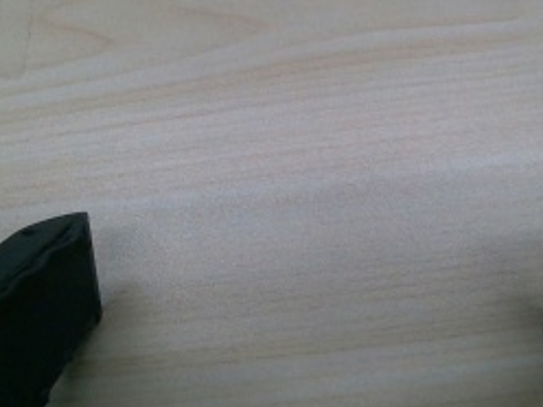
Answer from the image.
Prompt: If you measured straight from pixel (456, 379) to pixel (283, 145) with a ruler, what would you get? A rough figure will do.
Response: 6 cm.

Prompt: Guess how far pixel (469, 16) is from the lens. A rough figure will do.
Response: 14 cm.

Prompt: Depth of pixel (528, 248) from the viewer? A rough figure will do.
Response: 10 cm.

Prompt: Which has the larger depth value, pixel (283, 145) or pixel (456, 379)?
Response: Pixel (283, 145).

Prompt: Can you tell how far pixel (362, 143) is from the camera? A rough figure will do.
Response: 12 cm.

Prompt: Pixel (331, 309) closer than 5 cm to the lens? True or false?
Response: False.

Prompt: How far apart, point to point, are pixel (331, 309) and pixel (528, 248)? A rough figure will do.
Response: 5 cm.

